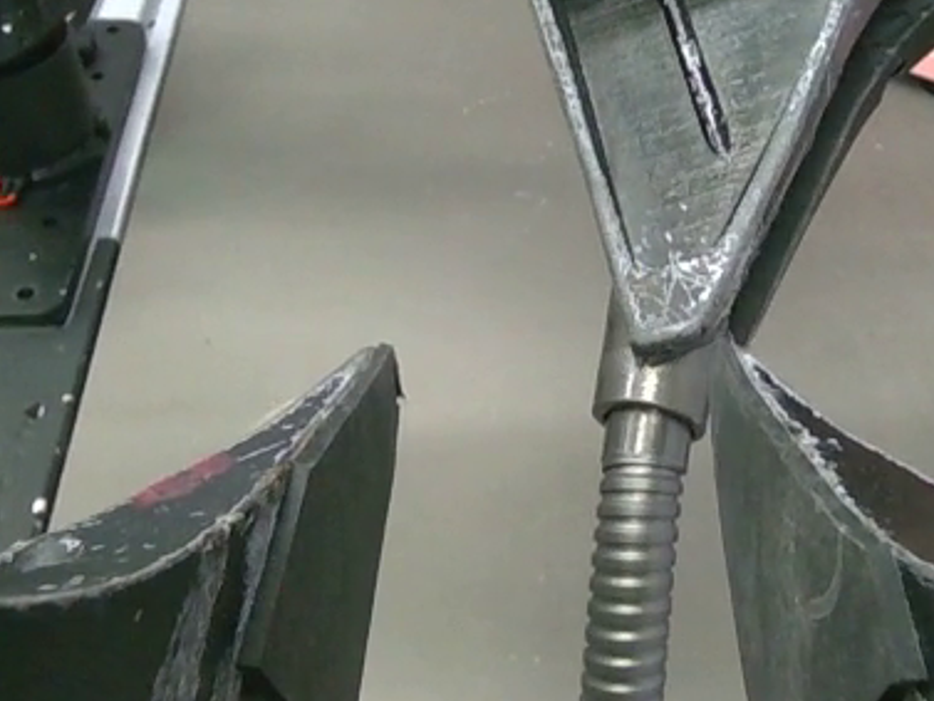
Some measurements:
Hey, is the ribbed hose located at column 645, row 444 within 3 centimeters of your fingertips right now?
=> Yep
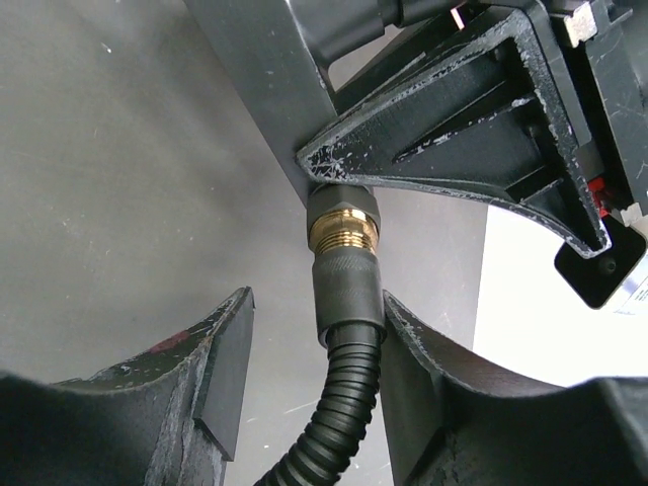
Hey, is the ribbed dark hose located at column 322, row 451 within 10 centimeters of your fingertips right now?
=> Yep
